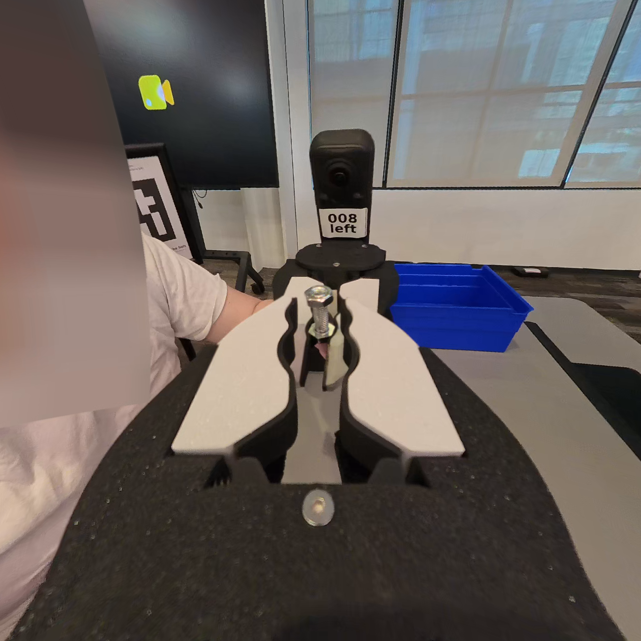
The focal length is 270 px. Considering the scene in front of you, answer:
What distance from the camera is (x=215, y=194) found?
2.885 metres

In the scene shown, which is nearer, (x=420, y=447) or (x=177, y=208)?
(x=420, y=447)

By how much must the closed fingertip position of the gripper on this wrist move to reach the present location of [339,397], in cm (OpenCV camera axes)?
(3.1, 13.5, 29.1)

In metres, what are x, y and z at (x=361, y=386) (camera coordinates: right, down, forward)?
(0.012, 0.019, 0.078)

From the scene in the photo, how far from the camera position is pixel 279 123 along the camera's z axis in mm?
2215

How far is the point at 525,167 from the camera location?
2.396 metres

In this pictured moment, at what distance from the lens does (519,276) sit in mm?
2669

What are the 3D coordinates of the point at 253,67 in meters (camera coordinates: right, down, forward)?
(-0.316, -1.193, 1.270)

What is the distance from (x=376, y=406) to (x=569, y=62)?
3.341 metres

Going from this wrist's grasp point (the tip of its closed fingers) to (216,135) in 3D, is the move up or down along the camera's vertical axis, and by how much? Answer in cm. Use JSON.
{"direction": "up", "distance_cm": 97.9}

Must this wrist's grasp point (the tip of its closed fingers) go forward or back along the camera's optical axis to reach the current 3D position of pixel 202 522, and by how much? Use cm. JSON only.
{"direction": "back", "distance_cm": 9.7}

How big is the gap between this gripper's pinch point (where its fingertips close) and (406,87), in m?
2.962

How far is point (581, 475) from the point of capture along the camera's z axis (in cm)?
32.0

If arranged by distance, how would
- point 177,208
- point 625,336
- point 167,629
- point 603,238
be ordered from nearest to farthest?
point 167,629
point 625,336
point 177,208
point 603,238

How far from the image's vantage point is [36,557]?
0.238 m

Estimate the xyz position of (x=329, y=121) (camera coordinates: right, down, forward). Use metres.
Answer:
(0.078, -1.821, 2.459)

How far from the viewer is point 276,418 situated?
6.9 centimetres

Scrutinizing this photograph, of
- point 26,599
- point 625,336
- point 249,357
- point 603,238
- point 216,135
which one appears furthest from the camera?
point 603,238

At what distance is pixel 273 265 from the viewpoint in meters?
2.940

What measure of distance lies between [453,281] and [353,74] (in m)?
2.554

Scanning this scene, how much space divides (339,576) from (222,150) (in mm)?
1807

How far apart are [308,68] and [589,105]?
226.0 centimetres

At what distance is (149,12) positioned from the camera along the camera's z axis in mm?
1223

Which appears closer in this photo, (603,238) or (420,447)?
(420,447)

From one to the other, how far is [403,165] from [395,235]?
63.0cm

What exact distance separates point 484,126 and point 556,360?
268.8cm
